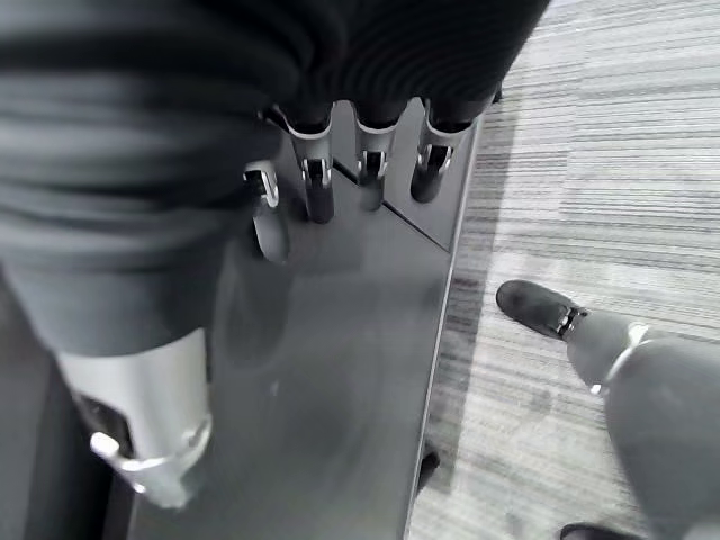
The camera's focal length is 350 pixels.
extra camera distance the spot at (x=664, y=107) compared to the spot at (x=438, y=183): 34.5 centimetres
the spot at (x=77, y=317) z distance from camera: 5.9 centimetres
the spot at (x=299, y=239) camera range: 17.5 centimetres
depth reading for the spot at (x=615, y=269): 50.8 centimetres
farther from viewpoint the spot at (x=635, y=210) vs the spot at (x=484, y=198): the spot at (x=484, y=198)
